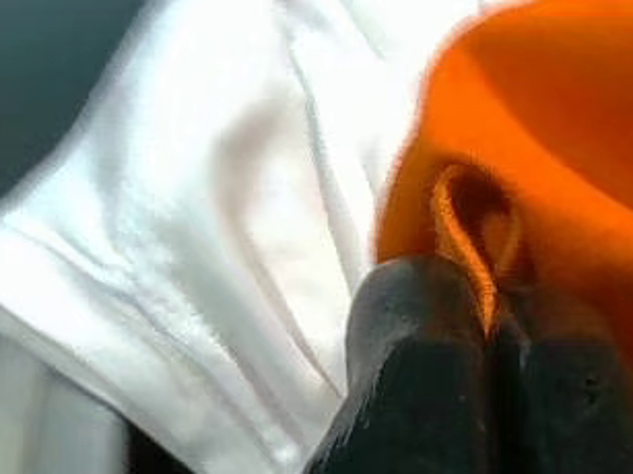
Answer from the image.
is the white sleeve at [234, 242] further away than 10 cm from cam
Yes
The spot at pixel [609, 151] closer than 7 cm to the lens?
No
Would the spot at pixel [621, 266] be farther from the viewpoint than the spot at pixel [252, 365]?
No
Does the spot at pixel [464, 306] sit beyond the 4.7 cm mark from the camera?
Yes
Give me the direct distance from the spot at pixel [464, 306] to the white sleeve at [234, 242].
7.4 cm
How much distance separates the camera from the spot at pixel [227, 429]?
14.5 cm
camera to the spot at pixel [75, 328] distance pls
15.1 cm
